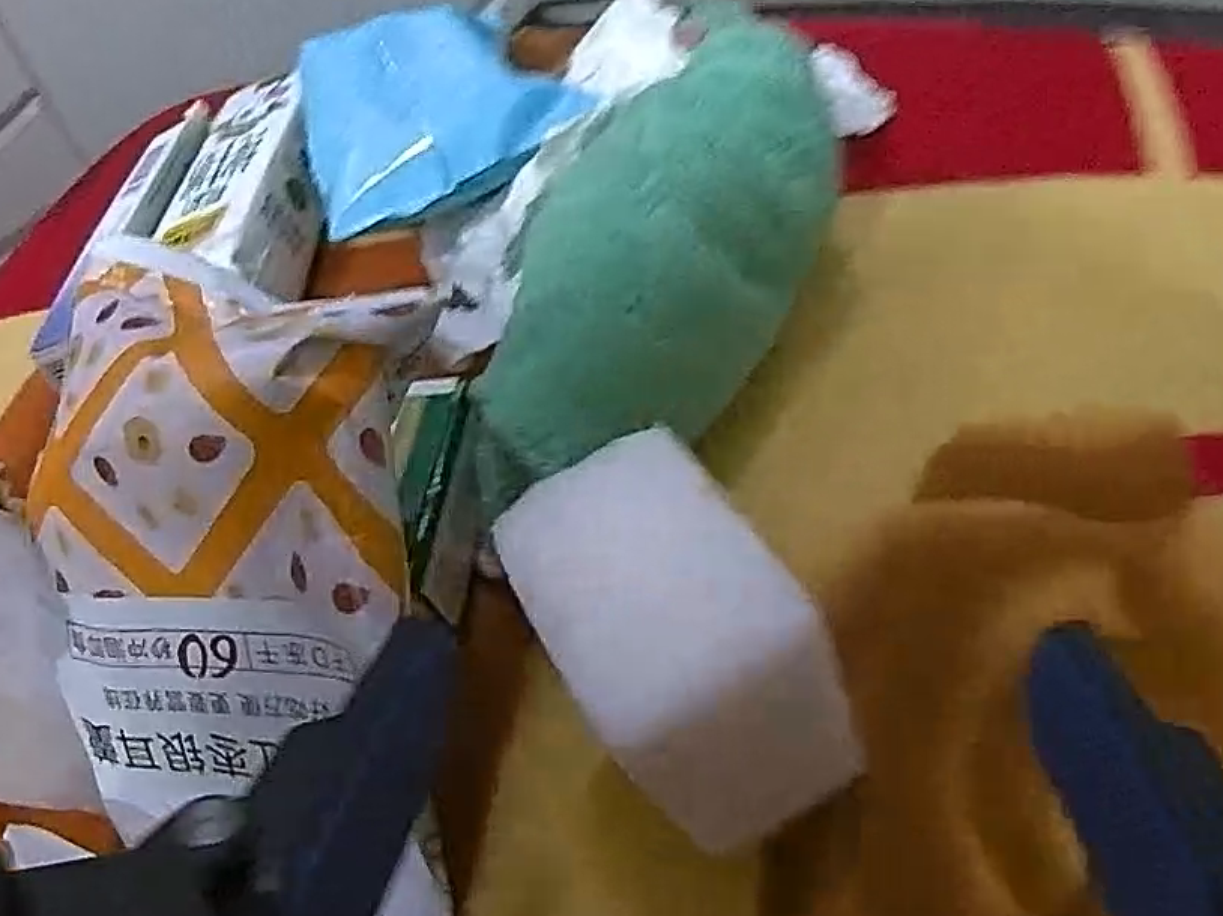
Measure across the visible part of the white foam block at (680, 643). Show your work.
Physical size: about 2.9 cm
Opposite edges: (579, 709), (789, 572)
Size in pixels = sqrt((789 - 579)^2 + (709 - 572)^2) = 251 px
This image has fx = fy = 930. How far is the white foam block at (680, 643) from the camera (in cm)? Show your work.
Depth = focal length * physical size / size in pixels = 930 * 2.9 / 251 = 10.7 cm
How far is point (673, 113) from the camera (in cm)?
18.4
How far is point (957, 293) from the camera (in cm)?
21.0
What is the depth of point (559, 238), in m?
0.174
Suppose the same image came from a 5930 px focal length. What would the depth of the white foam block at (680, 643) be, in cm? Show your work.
Depth = focal length * physical size / size in pixels = 5930 * 2.9 / 251 = 68.5 cm
